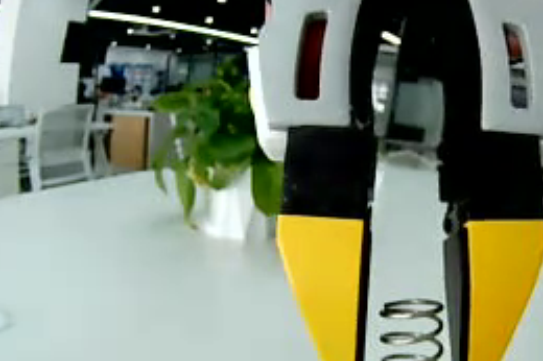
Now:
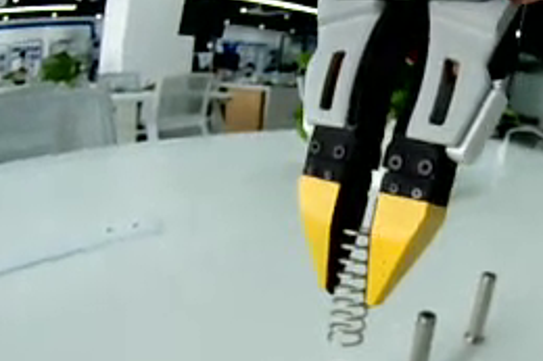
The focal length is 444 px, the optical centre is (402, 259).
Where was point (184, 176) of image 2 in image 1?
[43, 241]
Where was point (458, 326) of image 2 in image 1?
out of view
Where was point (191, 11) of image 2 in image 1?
[73, 38]
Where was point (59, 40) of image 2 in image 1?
out of view
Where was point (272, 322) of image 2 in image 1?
out of view
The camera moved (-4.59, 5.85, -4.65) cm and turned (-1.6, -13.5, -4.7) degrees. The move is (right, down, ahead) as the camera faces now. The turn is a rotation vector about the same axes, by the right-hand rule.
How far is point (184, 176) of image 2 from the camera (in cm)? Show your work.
In image 1: (43, 241)
Lens distortion: too large to triangulate
Depth ≈ 68.1 cm
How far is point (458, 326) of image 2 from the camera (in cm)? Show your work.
In image 1: out of view, so can't triangulate
Depth ≈ 36.7 cm
